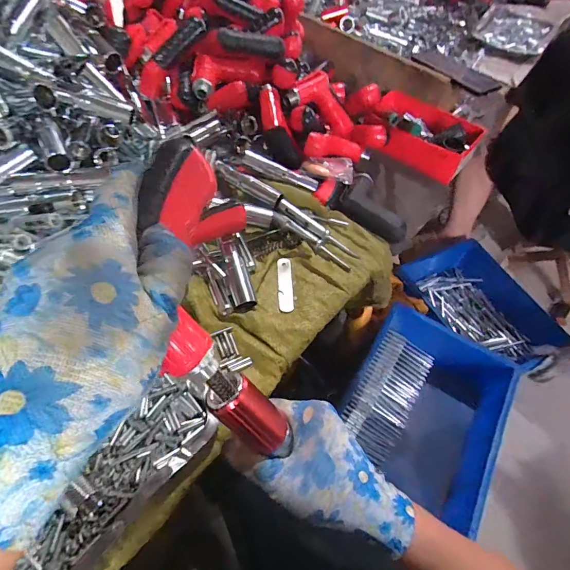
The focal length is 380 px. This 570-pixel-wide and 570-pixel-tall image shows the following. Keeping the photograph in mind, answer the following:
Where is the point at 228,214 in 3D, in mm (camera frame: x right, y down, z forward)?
(-70, -87, 473)

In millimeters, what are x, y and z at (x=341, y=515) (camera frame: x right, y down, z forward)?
(40, 163, 271)

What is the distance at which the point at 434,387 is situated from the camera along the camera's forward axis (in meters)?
0.929

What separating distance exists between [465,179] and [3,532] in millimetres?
1147

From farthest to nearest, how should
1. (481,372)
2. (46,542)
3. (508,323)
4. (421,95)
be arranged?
(508,323)
(481,372)
(421,95)
(46,542)

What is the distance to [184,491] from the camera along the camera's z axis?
0.377 meters

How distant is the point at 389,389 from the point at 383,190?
19.14 inches

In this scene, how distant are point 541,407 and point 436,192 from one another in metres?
0.774

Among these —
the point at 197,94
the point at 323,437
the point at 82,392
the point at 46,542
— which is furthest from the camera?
the point at 197,94

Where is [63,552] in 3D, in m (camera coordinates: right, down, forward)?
(-0.192, 0.232, 0.332)

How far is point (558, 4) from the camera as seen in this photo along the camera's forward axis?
3.730ft

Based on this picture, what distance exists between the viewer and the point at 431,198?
26.96 inches

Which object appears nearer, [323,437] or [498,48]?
[323,437]

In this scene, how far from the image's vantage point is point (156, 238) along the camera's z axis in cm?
18.8

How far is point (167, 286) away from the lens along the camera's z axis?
17.9cm

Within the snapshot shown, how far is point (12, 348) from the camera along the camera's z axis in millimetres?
150

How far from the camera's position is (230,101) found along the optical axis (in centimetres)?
57.1

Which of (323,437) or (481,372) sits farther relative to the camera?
(481,372)

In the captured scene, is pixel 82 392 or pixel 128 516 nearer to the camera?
pixel 82 392

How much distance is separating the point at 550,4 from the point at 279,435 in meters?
1.531

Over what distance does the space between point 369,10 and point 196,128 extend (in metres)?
0.629

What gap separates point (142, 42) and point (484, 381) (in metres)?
0.960

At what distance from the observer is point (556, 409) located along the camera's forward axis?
41.45 inches
